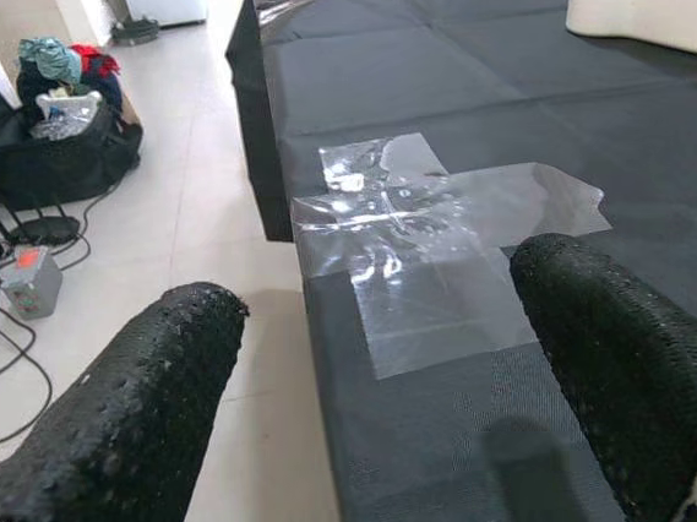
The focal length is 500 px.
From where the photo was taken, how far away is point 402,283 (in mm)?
177

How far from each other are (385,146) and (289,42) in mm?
231

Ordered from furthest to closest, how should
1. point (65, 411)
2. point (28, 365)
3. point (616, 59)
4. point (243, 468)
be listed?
point (28, 365) → point (243, 468) → point (616, 59) → point (65, 411)

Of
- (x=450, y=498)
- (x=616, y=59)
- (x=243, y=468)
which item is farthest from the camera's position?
(x=243, y=468)

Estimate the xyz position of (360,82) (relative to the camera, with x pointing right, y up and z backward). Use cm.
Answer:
(0.9, 12.2, -34.2)

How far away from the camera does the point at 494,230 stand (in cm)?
19.5

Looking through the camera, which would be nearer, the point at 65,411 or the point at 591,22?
the point at 65,411

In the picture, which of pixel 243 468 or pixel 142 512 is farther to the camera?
pixel 243 468

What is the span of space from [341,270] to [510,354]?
0.069 metres

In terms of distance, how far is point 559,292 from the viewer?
0.085 metres

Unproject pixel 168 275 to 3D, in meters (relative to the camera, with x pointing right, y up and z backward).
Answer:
(-0.485, -0.039, -1.370)

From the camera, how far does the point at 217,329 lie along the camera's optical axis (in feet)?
0.297

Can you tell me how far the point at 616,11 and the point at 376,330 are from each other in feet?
1.165

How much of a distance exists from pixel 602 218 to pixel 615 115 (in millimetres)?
106

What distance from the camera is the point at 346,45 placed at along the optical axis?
16.26 inches

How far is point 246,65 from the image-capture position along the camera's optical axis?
77.7cm

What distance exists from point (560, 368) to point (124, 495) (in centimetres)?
6.9

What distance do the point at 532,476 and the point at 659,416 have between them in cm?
6.7

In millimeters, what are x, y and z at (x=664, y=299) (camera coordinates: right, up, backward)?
(45, -6, -70)

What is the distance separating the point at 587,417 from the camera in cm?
7.8

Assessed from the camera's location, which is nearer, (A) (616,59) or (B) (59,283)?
(A) (616,59)

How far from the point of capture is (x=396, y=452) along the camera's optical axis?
0.129 metres

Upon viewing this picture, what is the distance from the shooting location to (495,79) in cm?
32.7
